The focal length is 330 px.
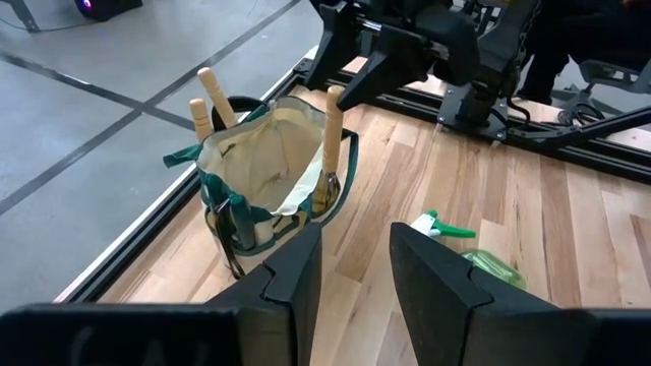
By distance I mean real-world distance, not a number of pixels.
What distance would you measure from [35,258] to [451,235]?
1611mm

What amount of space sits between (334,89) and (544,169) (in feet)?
1.603

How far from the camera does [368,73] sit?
27.5 centimetres

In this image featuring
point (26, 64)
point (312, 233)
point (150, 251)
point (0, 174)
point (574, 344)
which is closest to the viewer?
point (574, 344)

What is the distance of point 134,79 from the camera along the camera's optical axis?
7.372 ft

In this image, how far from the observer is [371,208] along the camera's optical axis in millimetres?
500

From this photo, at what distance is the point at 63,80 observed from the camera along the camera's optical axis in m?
2.178

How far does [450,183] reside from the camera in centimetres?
54.6

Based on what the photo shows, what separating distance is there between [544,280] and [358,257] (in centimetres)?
25.0

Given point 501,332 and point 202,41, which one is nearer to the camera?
point 501,332

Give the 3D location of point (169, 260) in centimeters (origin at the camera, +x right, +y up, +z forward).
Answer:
(-20.4, -9.6, 42.1)

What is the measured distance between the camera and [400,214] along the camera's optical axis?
0.497 metres

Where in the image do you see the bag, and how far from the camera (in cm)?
(271, 174), 49.8 cm

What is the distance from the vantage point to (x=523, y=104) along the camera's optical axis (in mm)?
702

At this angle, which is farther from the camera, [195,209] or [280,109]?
[195,209]

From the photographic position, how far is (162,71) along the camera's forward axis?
2342mm

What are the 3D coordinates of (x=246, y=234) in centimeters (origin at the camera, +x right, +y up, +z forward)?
(-7.5, -4.5, 30.3)

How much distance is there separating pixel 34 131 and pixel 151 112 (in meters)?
0.611
